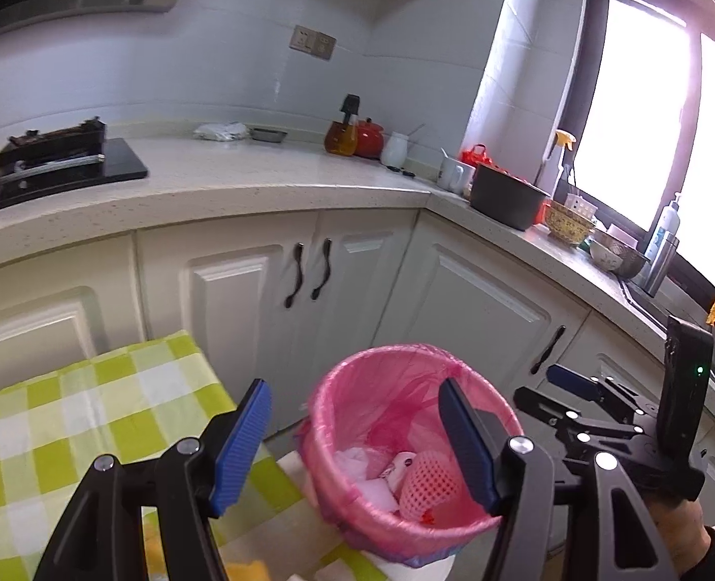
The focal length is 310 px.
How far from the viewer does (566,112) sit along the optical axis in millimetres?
875

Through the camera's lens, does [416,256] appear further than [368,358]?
Yes

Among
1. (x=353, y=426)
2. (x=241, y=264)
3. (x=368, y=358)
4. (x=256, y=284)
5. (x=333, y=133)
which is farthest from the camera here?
(x=333, y=133)

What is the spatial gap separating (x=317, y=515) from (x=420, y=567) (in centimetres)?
12.7

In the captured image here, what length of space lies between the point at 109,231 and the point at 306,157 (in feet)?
1.651

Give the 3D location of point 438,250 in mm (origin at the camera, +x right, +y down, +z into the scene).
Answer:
(187, -93, 707)

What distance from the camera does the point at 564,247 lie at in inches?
26.37

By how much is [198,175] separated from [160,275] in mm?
139

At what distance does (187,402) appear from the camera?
299 millimetres

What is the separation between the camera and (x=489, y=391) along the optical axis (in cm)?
34.6

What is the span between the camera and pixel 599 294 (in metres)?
0.450

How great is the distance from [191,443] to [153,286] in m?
0.354

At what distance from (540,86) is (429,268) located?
889 mm

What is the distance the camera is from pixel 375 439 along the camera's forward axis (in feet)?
1.467

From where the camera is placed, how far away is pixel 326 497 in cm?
23.4

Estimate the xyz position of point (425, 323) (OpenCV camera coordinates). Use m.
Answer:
(0.171, 0.081, 0.773)

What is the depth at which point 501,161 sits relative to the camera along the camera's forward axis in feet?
3.389

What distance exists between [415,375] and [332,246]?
0.290 meters

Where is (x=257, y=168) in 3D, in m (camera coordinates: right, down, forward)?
(-0.155, -0.191, 0.446)

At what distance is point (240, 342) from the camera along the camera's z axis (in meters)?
0.525

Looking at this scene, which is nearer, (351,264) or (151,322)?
(151,322)

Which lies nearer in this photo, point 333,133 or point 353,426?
point 353,426

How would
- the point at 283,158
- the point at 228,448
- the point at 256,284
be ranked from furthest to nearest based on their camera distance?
1. the point at 283,158
2. the point at 256,284
3. the point at 228,448
